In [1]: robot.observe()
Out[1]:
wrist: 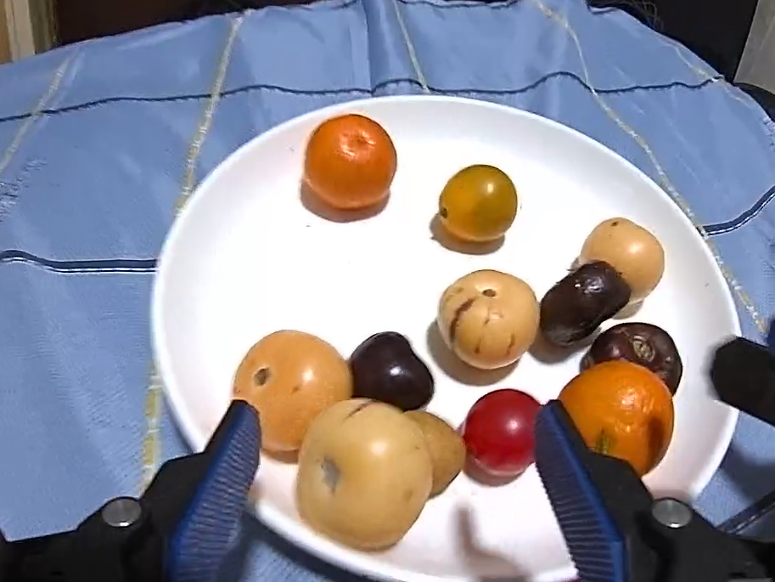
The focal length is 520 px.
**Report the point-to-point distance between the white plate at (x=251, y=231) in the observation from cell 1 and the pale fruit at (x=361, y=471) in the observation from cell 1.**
0.142 m or so.

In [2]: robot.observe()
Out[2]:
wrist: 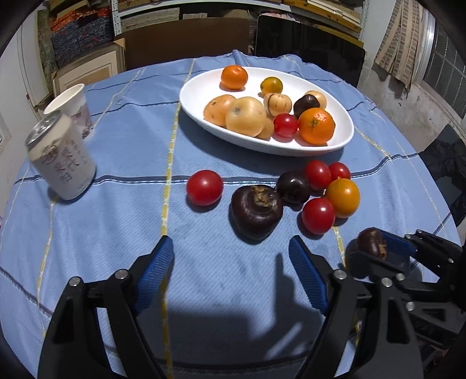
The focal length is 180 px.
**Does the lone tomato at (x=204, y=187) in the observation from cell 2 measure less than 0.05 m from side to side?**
yes

